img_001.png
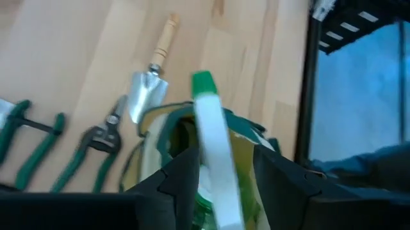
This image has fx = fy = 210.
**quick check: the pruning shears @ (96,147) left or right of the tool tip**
I'm going with left.

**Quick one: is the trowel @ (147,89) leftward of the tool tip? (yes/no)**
Yes.

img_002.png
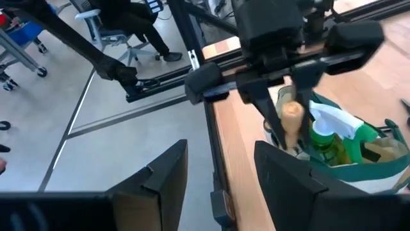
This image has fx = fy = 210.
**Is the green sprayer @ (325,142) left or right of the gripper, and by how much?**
Best guess: 152 millimetres right.

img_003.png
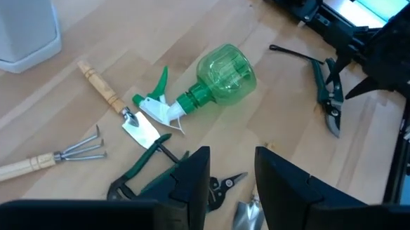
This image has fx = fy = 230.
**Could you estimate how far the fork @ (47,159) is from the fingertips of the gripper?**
Approximately 278 millimetres.

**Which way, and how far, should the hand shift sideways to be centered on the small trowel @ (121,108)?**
About 141 millimetres left.

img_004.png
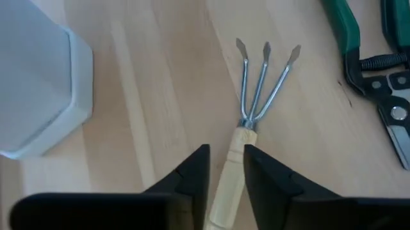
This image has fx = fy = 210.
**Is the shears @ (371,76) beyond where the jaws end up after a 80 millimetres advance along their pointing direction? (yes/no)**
No.

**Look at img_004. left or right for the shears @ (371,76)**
That's right.

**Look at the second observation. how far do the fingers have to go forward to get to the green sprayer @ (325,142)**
Something like 150 millimetres.

